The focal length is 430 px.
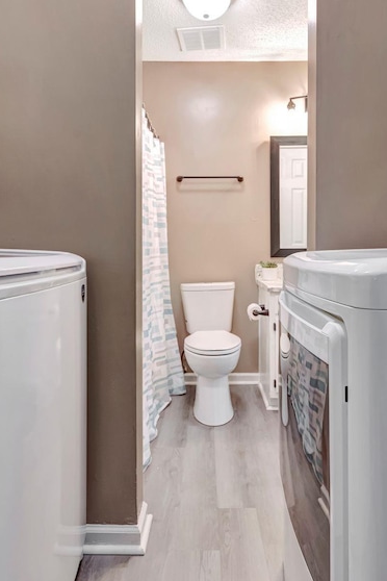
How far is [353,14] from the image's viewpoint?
1402 millimetres

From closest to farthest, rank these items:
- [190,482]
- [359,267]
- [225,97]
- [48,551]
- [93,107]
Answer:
[359,267], [48,551], [93,107], [190,482], [225,97]

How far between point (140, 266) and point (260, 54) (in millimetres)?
2203

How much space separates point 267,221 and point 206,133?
817 mm

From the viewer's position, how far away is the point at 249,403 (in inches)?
117

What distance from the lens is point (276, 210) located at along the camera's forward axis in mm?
3220

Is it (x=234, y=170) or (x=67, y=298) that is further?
(x=234, y=170)

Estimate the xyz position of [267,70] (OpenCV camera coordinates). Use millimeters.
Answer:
(570, -1685, 3125)

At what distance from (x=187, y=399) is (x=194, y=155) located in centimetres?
177

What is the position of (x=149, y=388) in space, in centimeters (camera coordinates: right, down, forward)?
(-23, 51, 239)

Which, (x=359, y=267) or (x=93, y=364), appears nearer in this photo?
(x=359, y=267)

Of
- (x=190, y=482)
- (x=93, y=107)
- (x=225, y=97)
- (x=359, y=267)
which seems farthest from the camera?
(x=225, y=97)

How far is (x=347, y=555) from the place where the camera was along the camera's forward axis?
2.51 ft

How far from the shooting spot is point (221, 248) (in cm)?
328

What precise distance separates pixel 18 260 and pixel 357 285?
2.38 feet

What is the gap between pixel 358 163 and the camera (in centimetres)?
147

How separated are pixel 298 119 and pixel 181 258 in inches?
54.6

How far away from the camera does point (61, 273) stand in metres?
1.20

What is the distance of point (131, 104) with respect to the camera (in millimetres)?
1488

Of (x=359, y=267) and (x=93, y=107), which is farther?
(x=93, y=107)

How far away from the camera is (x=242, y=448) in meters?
2.34

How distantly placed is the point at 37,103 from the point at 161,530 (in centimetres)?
163

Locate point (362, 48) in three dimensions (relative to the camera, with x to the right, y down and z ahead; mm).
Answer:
(592, -848, 1415)
